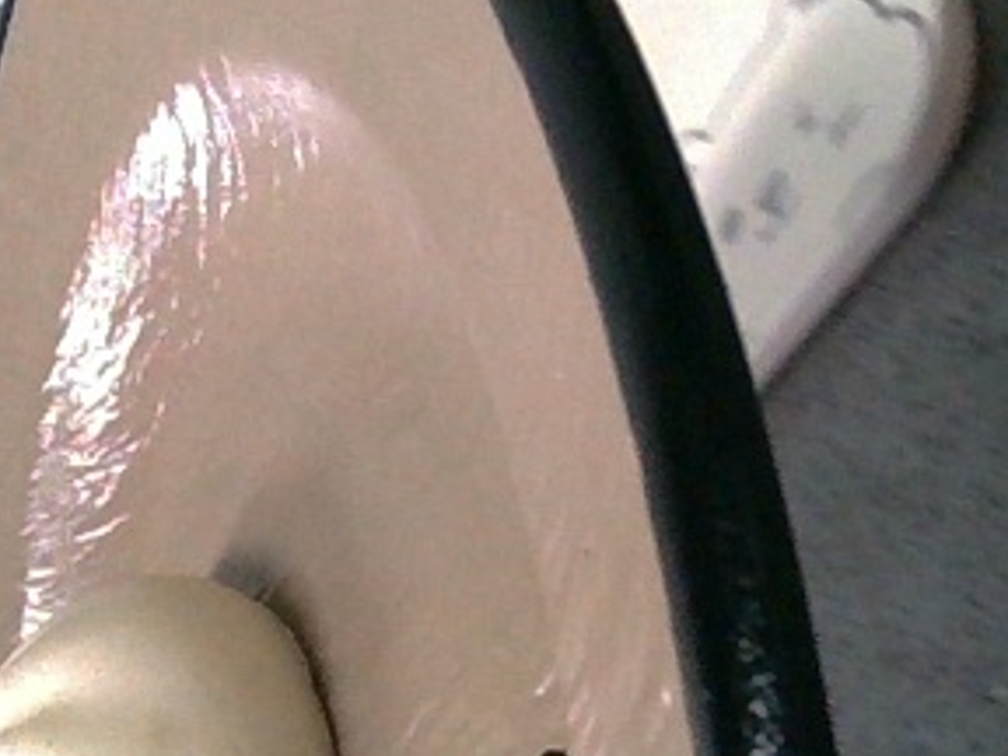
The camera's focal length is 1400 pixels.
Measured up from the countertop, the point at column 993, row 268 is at 0.0 centimeters.
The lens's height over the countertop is 16.4 centimeters.
